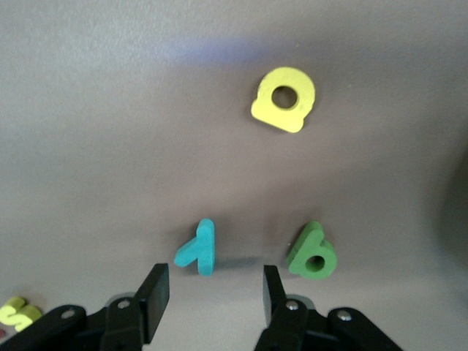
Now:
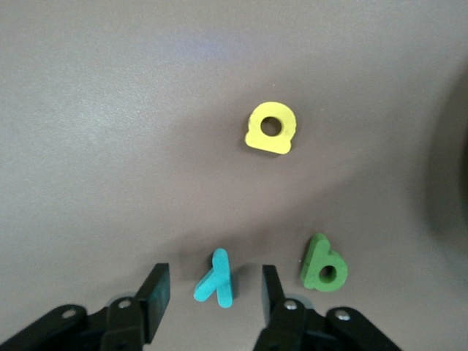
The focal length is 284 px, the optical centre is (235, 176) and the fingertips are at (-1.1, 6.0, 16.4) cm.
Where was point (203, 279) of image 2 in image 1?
[185, 245]
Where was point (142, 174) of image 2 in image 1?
[131, 128]
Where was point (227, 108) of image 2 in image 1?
[236, 66]
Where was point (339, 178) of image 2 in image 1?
[351, 167]
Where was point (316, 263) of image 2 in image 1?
[306, 252]
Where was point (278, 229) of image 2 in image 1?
[271, 210]
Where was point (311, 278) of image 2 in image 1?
[297, 264]
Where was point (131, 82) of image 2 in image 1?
[124, 15]
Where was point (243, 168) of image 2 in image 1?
[244, 140]
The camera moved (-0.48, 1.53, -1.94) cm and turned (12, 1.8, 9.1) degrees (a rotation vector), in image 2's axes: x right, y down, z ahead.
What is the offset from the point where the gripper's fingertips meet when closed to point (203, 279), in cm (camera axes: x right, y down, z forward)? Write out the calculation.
Same point in image 1: (185, 245)
Lens distortion: small
Without the rotation = (185, 245) rotated by (-12, -1.8, -9.1) degrees = (189, 322)
Disparity in y = 322 - 279 = 43 px
Pixels from centre = 322 - 176 = 146 px
Depth = (focal length * move down - pixels from centre * move ahead) / disparity = (284 * 1.53 - 146 * (-1.94)) / 43 = (434.52 - (-283.24)) / 43 = 717.76 / 43 = 16.7 cm
Right of the camera = (x - centre x) * depth / focal length = (203 - 235) * 16.7 / 284 = -1.9 cm
Down from the camera = (y - centre y) * depth / focal length = (279 - 176) * 16.7 / 284 = 6.1 cm
Offset = (right, down, depth) - fingertips = (-1.9, 6.1, 16.7) - (-1.1, 6.0, 16.4) = (-0.8, 0.1, 0.3) cm
Would closing now pinch that exact spot? yes
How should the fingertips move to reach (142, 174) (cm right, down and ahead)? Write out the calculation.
Same point in image 1: (131, 128)
Lens distortion: small
Without the rotation = (131, 128) rotated by (-12, -1.8, -9.1) degrees = (120, 205)
Disparity in y = 205 - 174 = 31 px
Pixels from centre = 205 - 176 = 29 px
Depth = (focal length * move down - pixels from centre * move ahead) / disparity = (284 * 1.53 - 29 * (-1.94)) / 31 = (434.52 - (-56.26)) / 31 = 490.78 / 31 = 15.8 cm
Right of the camera = (x - centre x) * depth / focal length = (142 - 235) * 15.8 / 284 = -5.2 cm
Down from the camera = (y - centre y) * depth / focal length = (174 - 176) * 15.8 / 284 = -0.1 cm
Offset = (right, down, depth) - fingertips = (-5.2, -0.1, 15.8) - (-1.1, 6.0, 16.4) = (-4.1, -6.1, -0.6) cm
Would closing now pinch that exact spot? no
